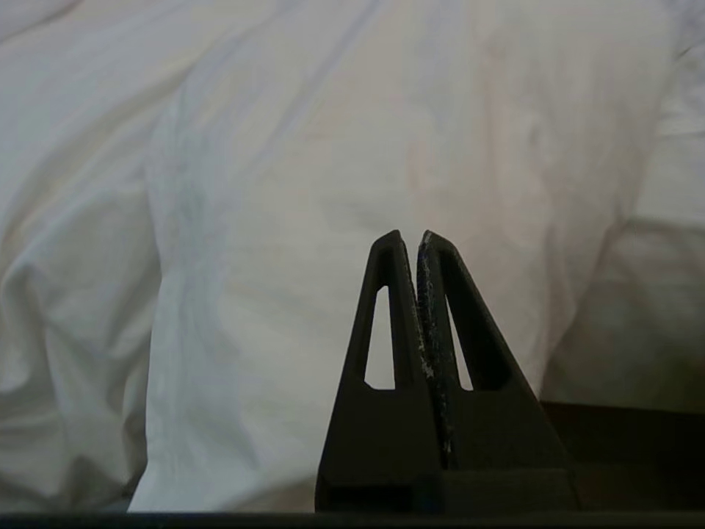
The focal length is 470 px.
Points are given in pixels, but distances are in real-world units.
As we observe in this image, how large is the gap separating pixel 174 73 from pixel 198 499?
1.076 ft

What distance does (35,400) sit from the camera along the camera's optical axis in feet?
1.22

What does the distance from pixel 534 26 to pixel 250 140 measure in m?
0.21

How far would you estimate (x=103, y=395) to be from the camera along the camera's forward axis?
37.0 cm

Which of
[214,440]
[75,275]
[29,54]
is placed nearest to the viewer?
[214,440]

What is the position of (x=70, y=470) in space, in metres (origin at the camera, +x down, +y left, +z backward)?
(0.161, 0.219, -0.378)

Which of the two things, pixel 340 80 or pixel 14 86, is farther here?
pixel 14 86

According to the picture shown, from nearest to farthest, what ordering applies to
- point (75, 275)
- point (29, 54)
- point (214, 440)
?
1. point (214, 440)
2. point (75, 275)
3. point (29, 54)

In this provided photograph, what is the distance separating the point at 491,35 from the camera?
31.8 cm

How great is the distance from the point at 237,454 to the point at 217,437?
0.61 inches

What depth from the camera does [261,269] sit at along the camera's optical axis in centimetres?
25.2

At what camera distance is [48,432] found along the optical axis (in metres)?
0.38

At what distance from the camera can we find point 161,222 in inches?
12.59

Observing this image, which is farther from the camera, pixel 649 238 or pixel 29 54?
pixel 29 54

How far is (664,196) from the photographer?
0.34 metres

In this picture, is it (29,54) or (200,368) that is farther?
(29,54)

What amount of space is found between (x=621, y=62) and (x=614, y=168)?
0.268ft

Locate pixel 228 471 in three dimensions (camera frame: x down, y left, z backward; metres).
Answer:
(0.104, 0.062, -0.240)

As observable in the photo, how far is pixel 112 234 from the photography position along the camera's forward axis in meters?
0.34

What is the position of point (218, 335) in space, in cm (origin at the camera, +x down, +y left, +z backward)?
(3.7, 6.9, -24.8)

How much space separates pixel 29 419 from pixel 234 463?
0.779 feet

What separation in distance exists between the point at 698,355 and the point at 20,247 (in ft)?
1.80

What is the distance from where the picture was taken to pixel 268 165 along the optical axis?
10.95 inches
